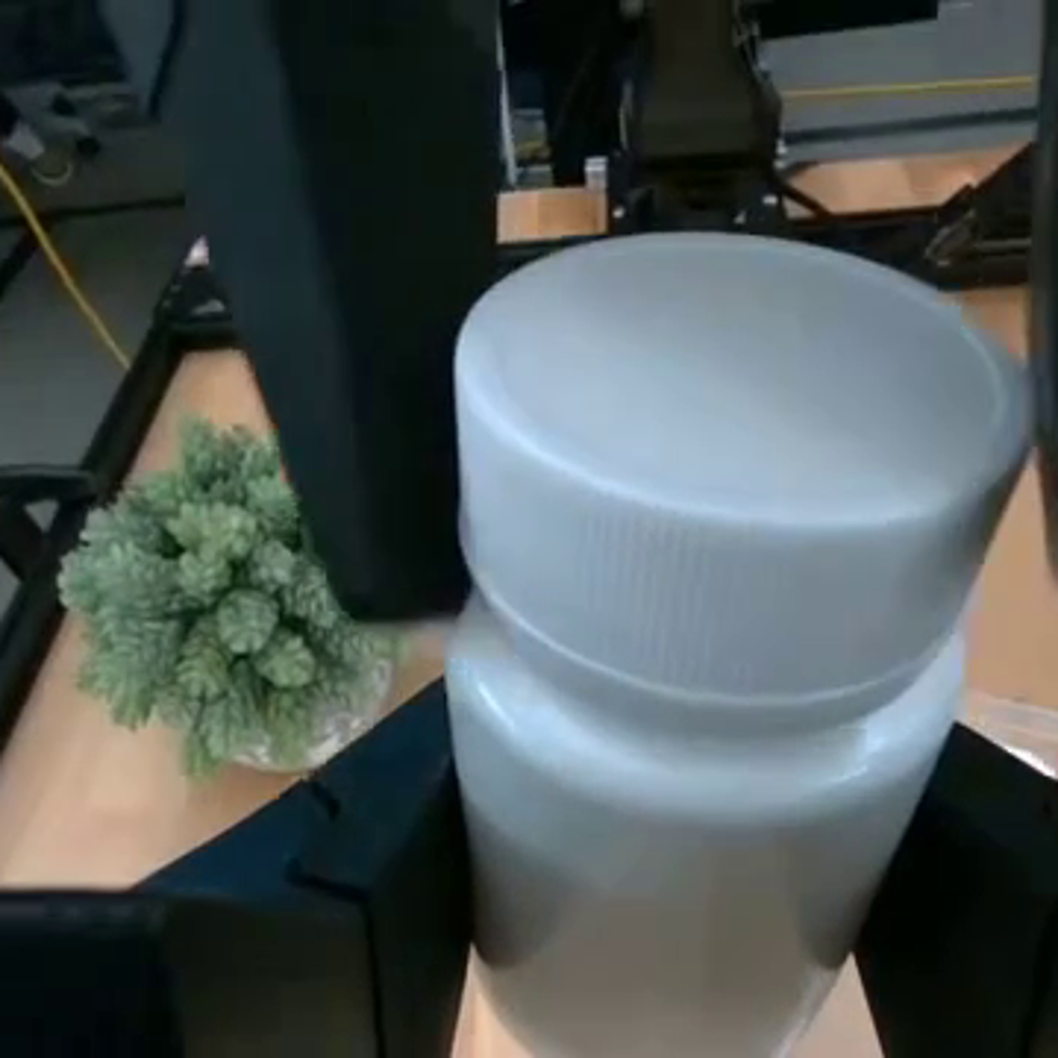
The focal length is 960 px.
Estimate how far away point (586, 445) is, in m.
0.056
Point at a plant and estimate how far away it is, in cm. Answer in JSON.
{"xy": [230, 656], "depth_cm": 35.6}
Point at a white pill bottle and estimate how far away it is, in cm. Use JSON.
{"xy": [747, 412], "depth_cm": 5.9}
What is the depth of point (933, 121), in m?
2.370
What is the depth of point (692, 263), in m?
0.074
